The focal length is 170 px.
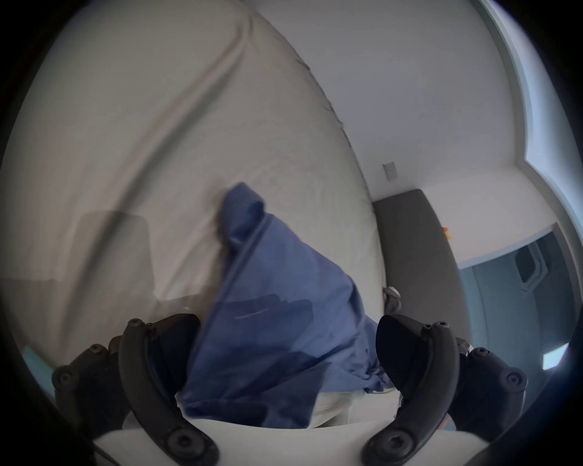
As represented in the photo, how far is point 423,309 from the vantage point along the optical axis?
2.333ft

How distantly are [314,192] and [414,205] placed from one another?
1.350 metres

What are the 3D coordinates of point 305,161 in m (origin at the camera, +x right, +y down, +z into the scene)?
(0.025, -0.128, 0.286)

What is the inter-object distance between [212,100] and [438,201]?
1.679 metres

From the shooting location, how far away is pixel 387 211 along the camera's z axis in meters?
1.345

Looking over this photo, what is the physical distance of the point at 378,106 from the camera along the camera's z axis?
93.2 cm

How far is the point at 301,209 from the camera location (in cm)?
22.7

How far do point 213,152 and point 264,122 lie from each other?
0.116 m

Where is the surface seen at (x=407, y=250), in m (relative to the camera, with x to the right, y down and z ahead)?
(0.784, 0.113, 1.007)

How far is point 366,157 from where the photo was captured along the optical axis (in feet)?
4.127

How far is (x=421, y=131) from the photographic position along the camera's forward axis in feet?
3.112

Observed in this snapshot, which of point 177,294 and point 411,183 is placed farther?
point 411,183

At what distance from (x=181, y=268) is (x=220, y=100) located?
0.163 m

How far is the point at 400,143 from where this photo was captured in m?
1.085

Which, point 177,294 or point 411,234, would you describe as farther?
point 411,234

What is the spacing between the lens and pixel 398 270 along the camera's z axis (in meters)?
0.962

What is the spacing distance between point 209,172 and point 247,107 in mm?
123

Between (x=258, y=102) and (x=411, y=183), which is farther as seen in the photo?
(x=411, y=183)

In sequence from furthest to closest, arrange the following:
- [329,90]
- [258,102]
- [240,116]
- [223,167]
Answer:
1. [329,90]
2. [258,102]
3. [240,116]
4. [223,167]

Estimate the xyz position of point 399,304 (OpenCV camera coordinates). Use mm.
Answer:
(576, 376, 758)

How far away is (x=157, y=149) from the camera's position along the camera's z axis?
7.6 centimetres

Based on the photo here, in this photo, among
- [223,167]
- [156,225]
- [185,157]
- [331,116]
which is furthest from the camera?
[331,116]

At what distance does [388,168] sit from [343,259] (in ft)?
4.409
